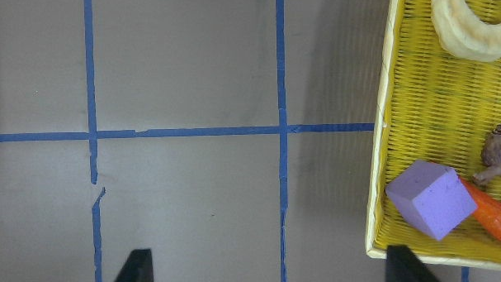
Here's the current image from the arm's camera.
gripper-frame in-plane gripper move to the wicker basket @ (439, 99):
right by 24.1 cm; up by 4.9 cm
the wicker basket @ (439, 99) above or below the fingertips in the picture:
above
